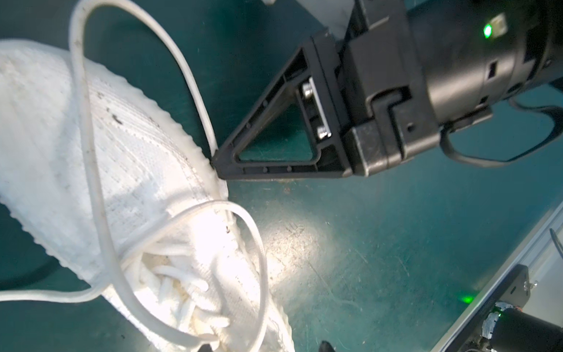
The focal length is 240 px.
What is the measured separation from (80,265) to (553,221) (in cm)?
64.0

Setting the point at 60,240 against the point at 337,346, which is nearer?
the point at 60,240

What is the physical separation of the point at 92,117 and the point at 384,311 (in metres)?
0.30

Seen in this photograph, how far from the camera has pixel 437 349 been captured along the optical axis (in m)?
0.32

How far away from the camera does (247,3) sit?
17.5 cm

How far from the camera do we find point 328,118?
0.12 m

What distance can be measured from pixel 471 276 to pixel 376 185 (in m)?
0.23

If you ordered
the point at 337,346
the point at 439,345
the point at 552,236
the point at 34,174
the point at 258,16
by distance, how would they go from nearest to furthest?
1. the point at 34,174
2. the point at 258,16
3. the point at 337,346
4. the point at 439,345
5. the point at 552,236

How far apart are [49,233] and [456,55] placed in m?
0.20

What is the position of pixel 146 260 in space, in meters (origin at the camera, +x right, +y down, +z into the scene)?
(-0.071, 0.041, 0.119)

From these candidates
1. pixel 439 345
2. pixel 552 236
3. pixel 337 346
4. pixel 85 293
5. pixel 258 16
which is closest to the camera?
pixel 85 293

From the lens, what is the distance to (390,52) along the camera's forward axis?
105 mm

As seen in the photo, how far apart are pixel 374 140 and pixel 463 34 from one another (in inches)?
2.15

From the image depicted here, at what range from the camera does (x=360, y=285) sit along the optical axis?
24.1 centimetres

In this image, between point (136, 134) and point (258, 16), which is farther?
point (258, 16)

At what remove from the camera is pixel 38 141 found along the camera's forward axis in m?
0.10

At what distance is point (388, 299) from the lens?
0.26 meters

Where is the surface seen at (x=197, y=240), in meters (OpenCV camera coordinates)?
(-0.047, 0.034, 0.131)

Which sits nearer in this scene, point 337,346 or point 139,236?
point 139,236

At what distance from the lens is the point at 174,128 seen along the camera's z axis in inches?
5.51

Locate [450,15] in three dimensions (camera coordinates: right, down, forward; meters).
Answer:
(0.071, -0.062, 0.116)

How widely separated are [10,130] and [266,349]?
0.506ft

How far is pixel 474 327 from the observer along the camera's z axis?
0.34m
